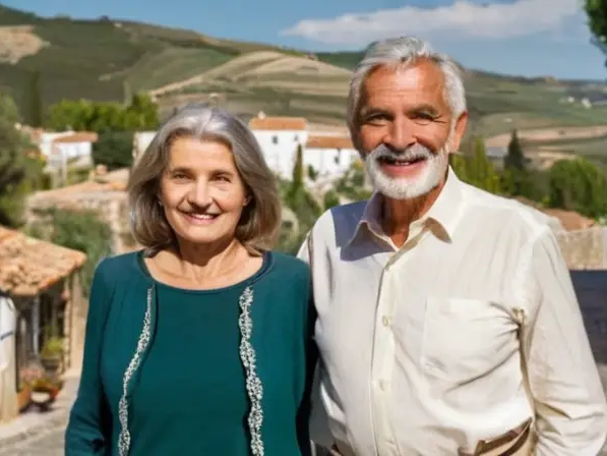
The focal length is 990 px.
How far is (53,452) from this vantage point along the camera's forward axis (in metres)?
8.98

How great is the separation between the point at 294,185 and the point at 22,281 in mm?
31119

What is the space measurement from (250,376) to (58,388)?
11031 millimetres

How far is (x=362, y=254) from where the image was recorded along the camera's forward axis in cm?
236

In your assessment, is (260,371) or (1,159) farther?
(1,159)

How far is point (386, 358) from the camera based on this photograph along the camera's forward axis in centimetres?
223

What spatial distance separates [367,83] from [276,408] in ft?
2.53

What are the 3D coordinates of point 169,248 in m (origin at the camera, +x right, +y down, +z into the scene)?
(-0.33, 0.05, 2.48)

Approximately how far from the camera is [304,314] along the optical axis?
235 cm

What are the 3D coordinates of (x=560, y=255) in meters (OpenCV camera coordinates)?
(0.58, 0.06, 2.22)

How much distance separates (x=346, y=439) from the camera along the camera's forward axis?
7.61ft

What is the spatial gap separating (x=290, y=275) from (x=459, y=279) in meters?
0.41

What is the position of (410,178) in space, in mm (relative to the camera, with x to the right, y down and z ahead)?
(244, -113, 2257)

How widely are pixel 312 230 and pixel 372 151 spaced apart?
34 centimetres

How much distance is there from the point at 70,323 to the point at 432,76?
14228 mm

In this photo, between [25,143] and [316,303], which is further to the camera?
[25,143]

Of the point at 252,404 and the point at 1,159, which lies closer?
the point at 252,404

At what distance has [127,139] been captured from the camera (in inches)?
2655

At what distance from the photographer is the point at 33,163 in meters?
18.6

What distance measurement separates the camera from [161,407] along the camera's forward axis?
7.31 ft

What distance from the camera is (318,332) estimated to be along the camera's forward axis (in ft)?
7.66
